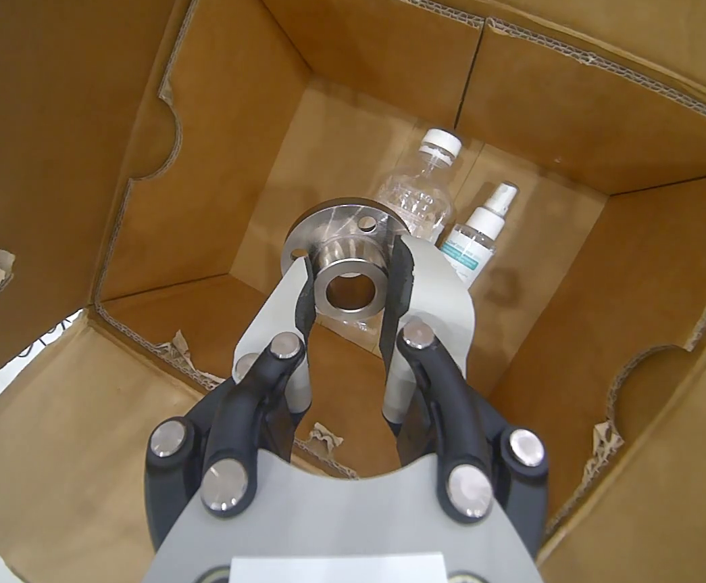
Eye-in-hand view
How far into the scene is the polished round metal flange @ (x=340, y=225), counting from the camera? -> It's about 13.0 centimetres away.
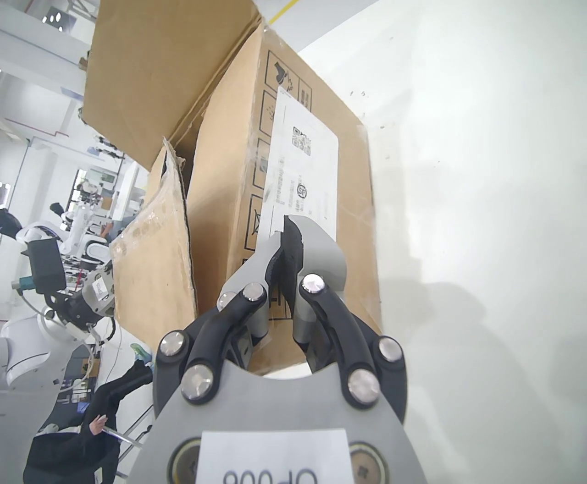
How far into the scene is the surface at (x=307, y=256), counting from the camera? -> It's about 9.3 centimetres away.
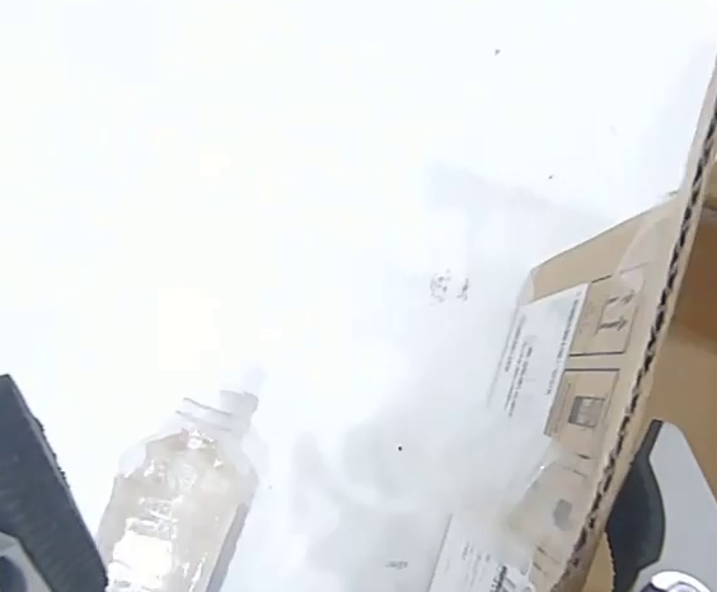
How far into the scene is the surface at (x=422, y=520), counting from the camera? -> It's about 34.7 centimetres away.
